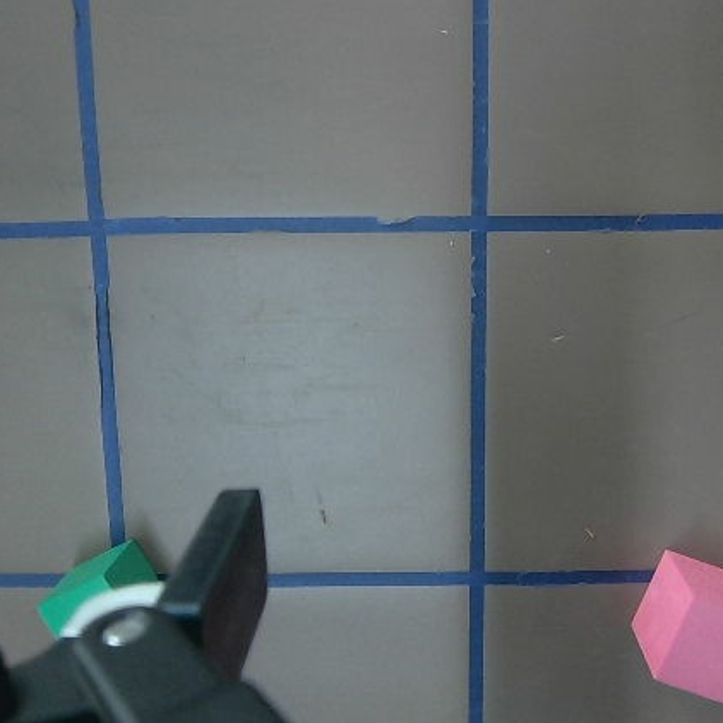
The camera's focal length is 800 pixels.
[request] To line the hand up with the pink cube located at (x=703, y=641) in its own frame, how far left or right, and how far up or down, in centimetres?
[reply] Right: 13.4 centimeters, then down: 21.9 centimeters
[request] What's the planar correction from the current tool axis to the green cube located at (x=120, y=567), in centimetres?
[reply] Left: 22.3 centimeters, then down: 19.2 centimeters
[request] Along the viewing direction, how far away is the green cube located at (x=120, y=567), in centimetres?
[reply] 50.4 centimeters
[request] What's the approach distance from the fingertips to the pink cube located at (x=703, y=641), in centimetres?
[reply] 27.7 centimeters
